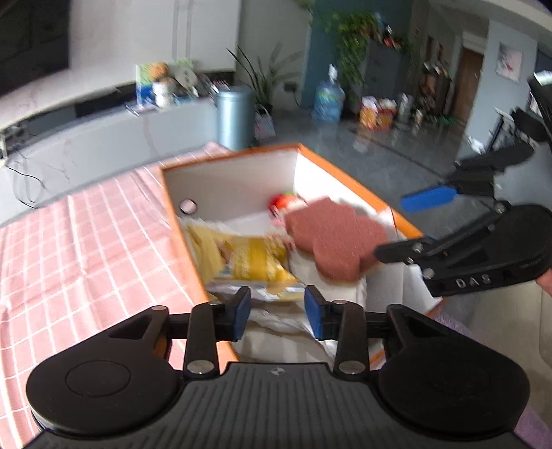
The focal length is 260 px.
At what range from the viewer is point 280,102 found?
212.6cm

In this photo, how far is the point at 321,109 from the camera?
7.409ft

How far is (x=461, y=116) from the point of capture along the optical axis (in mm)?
3943

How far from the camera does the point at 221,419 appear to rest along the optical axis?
0.045 metres

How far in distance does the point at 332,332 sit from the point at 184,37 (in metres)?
1.865

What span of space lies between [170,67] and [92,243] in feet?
5.004

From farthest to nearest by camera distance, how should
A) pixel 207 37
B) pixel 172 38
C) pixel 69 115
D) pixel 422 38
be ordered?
pixel 422 38
pixel 207 37
pixel 172 38
pixel 69 115

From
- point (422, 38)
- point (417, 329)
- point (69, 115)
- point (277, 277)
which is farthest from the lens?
point (422, 38)

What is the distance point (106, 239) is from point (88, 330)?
0.156 m

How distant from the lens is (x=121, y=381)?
0.160 ft

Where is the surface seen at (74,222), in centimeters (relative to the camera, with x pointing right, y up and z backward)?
(-35.4, 1.3, -34.8)

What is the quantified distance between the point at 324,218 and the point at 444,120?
522.2cm

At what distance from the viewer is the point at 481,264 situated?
0.334ft

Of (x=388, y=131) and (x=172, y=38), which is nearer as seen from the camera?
(x=172, y=38)

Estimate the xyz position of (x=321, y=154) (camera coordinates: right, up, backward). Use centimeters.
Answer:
(29.5, 51.2, -168.7)

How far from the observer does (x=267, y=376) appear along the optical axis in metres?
0.058

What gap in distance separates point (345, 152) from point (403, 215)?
2.420 feet

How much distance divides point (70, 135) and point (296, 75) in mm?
1902

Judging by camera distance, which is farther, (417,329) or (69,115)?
(69,115)

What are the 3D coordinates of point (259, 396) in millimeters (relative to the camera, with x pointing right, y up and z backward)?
(-4, -39, -52)

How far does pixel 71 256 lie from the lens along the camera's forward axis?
0.293 m

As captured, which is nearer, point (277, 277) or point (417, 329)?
point (417, 329)

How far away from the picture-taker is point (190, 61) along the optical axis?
1402mm
